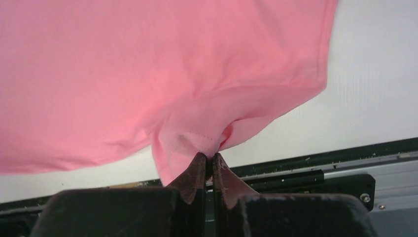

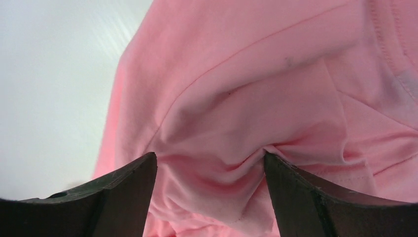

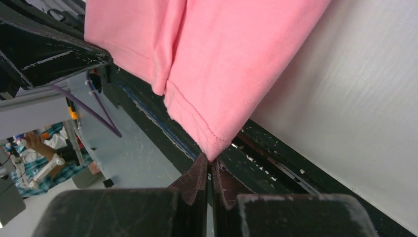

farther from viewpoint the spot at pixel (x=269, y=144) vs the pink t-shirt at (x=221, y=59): the spot at pixel (x=269, y=144)
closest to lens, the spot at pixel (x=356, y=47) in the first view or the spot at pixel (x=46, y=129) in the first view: the spot at pixel (x=356, y=47) in the first view
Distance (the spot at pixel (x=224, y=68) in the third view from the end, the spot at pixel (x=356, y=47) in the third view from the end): 156 mm
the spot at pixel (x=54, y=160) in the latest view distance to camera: 1409 mm
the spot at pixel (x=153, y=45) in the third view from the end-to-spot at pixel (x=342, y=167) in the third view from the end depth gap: 62 mm
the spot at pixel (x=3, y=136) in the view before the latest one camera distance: 236 mm
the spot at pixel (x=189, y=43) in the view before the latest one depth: 128 mm
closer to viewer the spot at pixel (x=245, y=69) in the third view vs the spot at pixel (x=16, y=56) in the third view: the spot at pixel (x=245, y=69) in the third view
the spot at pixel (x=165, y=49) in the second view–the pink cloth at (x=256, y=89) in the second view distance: 61 mm
